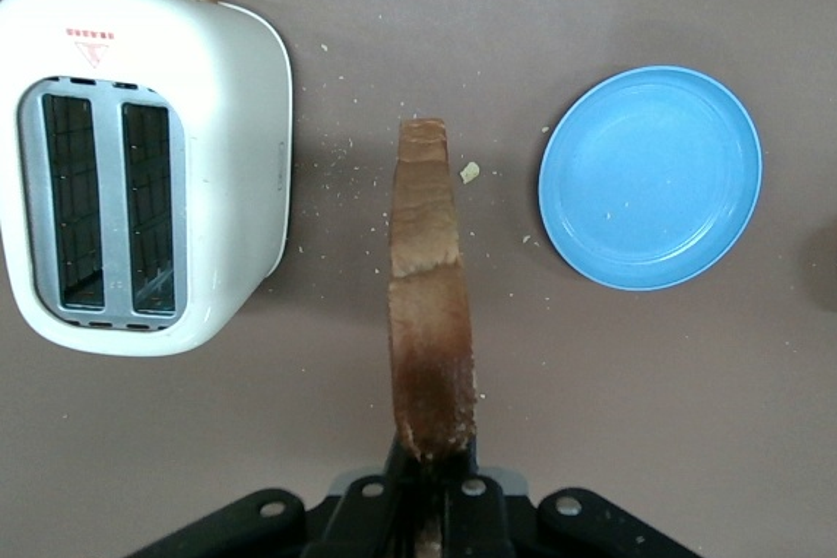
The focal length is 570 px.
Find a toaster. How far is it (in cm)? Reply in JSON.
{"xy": [148, 98], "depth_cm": 31.2}
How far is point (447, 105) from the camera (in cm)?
48.1
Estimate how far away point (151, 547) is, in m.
0.098
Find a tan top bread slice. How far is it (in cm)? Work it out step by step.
Location: (430, 317)
Endpoints: (389, 292), (465, 287)
Apparent span = sqrt((465 - 389)^2 + (292 - 287)^2) = 76 px
Real span: about 1.8 cm
Distance = focal length * real span / apparent span = 570 * 1.8 / 76 = 13.5 cm
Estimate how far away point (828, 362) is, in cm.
58.4
